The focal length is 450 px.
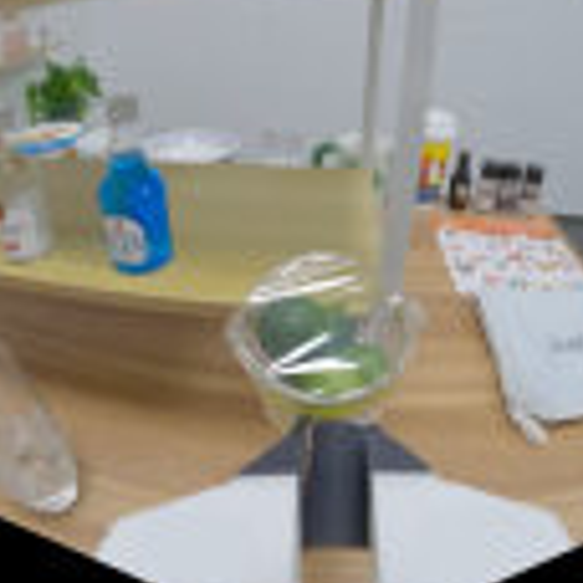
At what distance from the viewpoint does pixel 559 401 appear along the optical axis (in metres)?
0.336

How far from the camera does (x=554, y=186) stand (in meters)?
2.016

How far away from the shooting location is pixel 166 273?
25.6 centimetres

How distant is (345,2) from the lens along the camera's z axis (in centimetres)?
161.6

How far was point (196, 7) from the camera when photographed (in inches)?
66.10

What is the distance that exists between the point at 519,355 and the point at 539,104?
1.936 m

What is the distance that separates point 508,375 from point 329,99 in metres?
1.799

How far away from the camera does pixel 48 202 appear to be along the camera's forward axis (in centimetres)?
32.8

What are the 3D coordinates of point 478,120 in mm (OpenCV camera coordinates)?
(882, -788, 1866)

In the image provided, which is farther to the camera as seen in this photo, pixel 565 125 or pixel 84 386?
pixel 565 125

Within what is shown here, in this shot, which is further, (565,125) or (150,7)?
(565,125)

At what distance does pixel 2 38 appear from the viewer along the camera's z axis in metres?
1.147

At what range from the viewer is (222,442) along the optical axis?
13.62 inches

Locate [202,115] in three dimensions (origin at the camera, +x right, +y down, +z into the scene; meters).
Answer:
(-0.443, -0.831, 1.998)

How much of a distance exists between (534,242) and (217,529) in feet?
2.097

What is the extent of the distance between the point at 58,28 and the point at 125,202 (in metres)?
1.915

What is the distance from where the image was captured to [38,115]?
4.186 ft

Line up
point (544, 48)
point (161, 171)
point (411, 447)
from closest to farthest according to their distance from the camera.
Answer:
1. point (411, 447)
2. point (161, 171)
3. point (544, 48)

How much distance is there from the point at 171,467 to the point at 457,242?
1.529ft

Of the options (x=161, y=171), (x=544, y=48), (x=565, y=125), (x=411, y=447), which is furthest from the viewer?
(x=565, y=125)

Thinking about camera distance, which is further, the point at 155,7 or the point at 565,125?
the point at 565,125

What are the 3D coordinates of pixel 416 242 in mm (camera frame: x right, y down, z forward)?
(170, -63, 589)

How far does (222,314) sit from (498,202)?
0.564 meters
